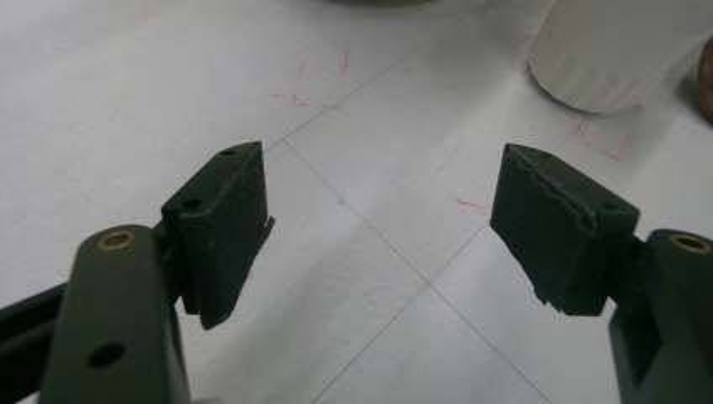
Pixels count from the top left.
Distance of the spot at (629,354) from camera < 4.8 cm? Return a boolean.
false
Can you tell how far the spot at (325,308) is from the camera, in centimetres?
about 13.8 cm
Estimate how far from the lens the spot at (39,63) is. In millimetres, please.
about 186 mm
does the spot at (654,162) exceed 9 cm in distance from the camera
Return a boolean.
true
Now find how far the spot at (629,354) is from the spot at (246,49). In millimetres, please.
about 206 mm
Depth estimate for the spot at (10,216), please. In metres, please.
about 0.147 m
